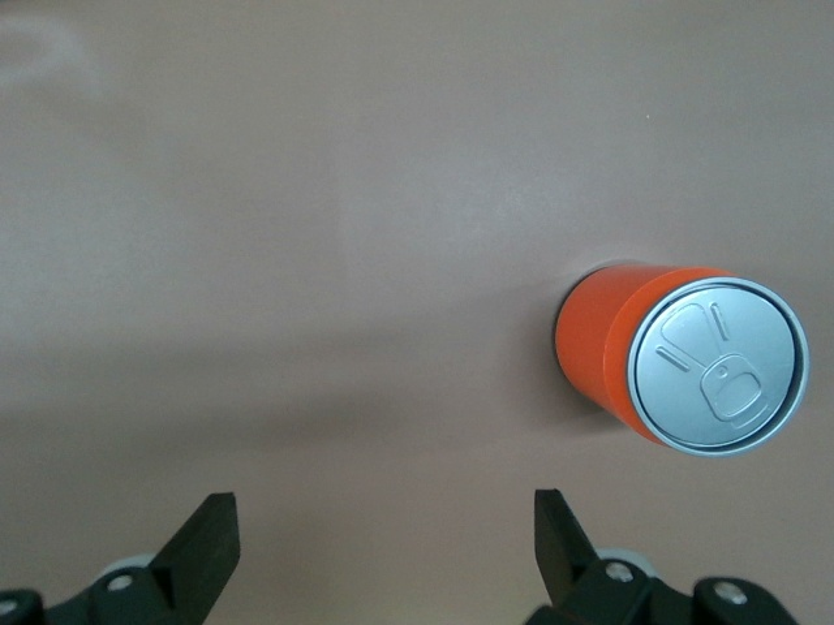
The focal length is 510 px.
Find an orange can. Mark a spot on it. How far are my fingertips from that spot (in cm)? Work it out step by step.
Where the fingertips would meet: pixel (387, 498), depth ≈ 16.4 cm
Orange can: pixel (691, 352), depth ≈ 44.7 cm
Ahead = object depth - fingertip depth = 44.7 - 16.4 = 28.3 cm
Right of the fingertips ≈ 25.3 cm
Down from the fingertips ≈ -2.6 cm
Distance = √(ahead² + right² + down²) = √(28.3² + 25.3² + (-2.6)²) = 38.0 cm
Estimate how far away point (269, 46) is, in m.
0.603
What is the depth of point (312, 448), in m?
0.668
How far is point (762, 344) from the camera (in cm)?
44.6
